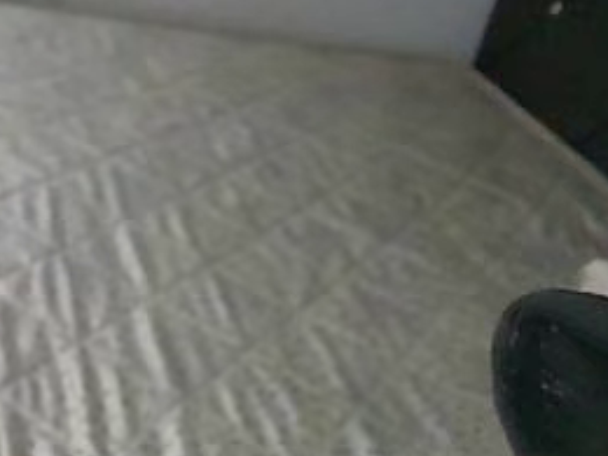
Prompt: What depth would a depth sensor at the camera report for the spot at x=104, y=354?
Response: About 28.1 in.

Prompt: Judging by depth only, is the spot at x=26, y=277 nearer to the viewer than the spot at x=22, y=10? True or false?
Response: True.

Prompt: I'd like the distance from the camera to the spot at x=242, y=54.
Response: Its depth is about 55.1 in.

Prompt: Depth comparison between the spot at x=213, y=132 and the spot at x=274, y=438: which is farther?
Response: the spot at x=213, y=132

Prompt: At what distance from the camera does the spot at x=150, y=155 appear?
Response: Somewhere near 40.6 in.

Prompt: Estimate how far the spot at x=274, y=438 lies from the spot at x=26, y=277 in the physical scene.
Response: Approximately 9.9 in.

Prompt: Give an estimate of the distance between the spot at x=213, y=132 and the spot at x=150, y=155.
Response: I'd say 5.0 in.

